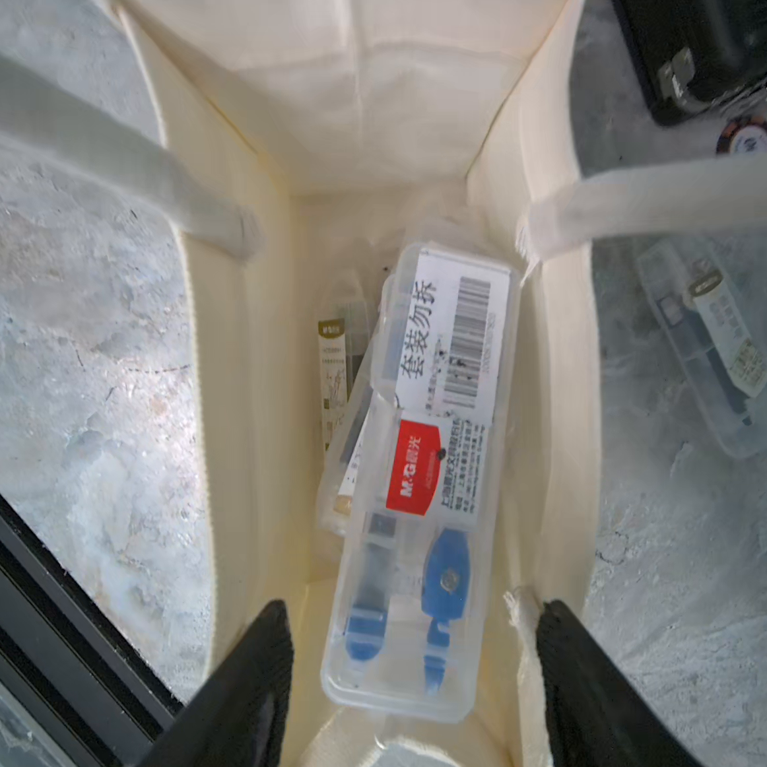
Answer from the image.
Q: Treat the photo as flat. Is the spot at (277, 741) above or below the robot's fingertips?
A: Below.
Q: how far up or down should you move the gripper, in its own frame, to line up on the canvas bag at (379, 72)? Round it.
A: 4 in up.
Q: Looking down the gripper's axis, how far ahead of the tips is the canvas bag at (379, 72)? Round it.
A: 4 in.
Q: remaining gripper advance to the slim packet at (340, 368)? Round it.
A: 6 in.
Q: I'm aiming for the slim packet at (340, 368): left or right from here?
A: Left.
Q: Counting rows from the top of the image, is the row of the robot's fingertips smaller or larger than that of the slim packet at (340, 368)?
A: Larger.
